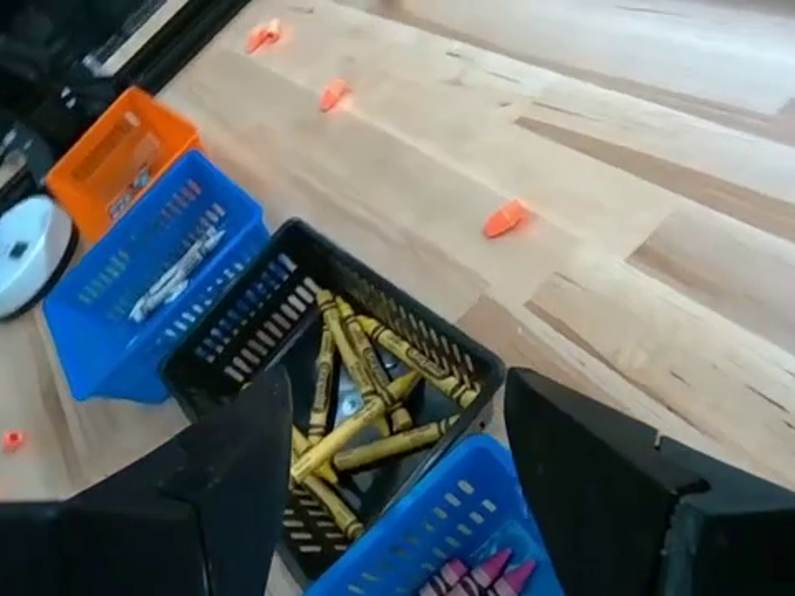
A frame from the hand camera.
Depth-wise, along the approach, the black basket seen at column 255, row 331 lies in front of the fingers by 7.4 in.
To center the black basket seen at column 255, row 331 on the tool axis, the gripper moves 2.7 in left and 2.8 in down.
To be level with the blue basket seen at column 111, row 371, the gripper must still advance 6.9 in.
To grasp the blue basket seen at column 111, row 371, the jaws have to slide left.
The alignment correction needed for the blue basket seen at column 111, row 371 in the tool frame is 5.9 in left and 3.6 in down.
